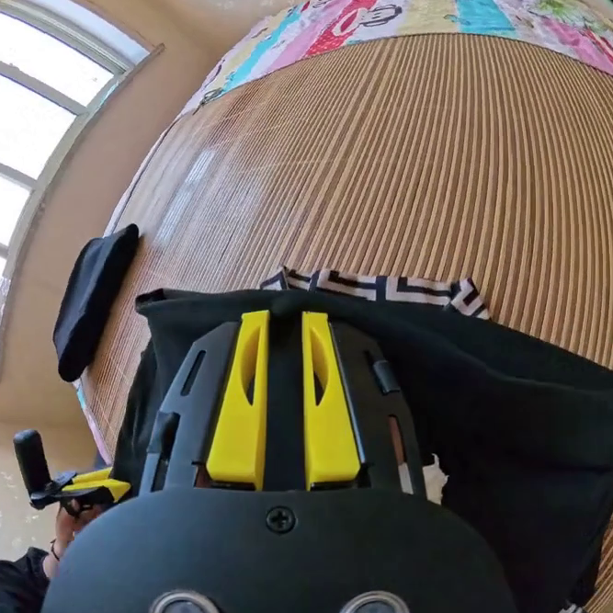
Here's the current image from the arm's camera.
point column 274, row 202 camera depth	31 cm
point column 261, row 246 distance from viewpoint	30 cm
distance point column 271, row 148 to point column 329, row 148	11 cm
viewer distance to point column 288, row 153	33 cm
estimated depth of point column 237, row 194	36 cm
distance point column 237, row 194 to point column 261, row 246	13 cm
